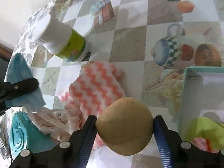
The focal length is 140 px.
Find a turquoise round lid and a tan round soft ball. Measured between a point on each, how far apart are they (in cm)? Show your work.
Turquoise round lid: pixel (22, 136), depth ~ 15.5 cm
Tan round soft ball: pixel (126, 127), depth ~ 10.6 cm
Offset across the image ~ 15.8 cm
Depth offset = 15.5 - 10.6 = 4.9 cm
Total distance = sqrt(offset across the image**2 + depth offset**2) = sqrt(15.8**2 + 4.9**2) = 16.5 cm
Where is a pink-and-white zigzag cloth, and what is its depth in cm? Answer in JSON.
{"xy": [96, 90], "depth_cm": 19.6}
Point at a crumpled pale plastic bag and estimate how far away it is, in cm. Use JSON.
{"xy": [50, 121], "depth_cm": 18.0}
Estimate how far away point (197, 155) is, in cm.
6.4
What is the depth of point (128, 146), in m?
0.107
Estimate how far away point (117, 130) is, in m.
0.105
